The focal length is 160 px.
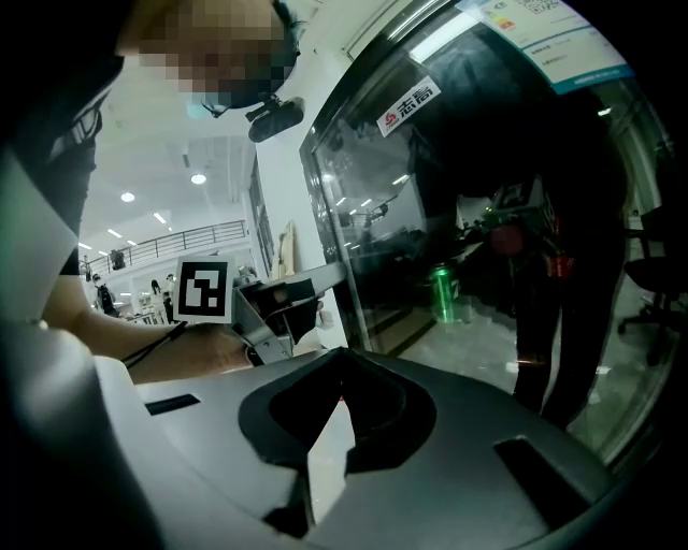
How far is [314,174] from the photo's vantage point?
0.231 meters

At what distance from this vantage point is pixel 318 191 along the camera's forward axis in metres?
0.234
